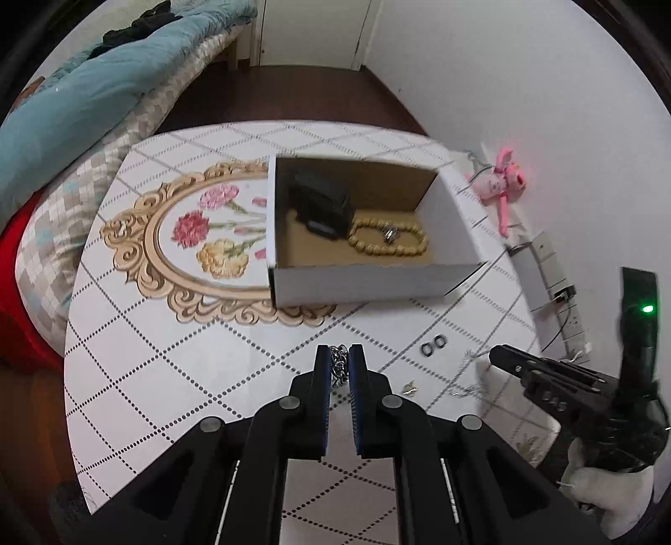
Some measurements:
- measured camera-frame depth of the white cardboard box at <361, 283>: 0.20 meters
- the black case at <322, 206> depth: 0.23 meters
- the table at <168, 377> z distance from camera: 0.17 meters
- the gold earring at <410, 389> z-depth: 0.21 meters
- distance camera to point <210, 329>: 0.20 meters
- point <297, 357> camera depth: 0.20 meters
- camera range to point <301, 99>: 1.20 meters
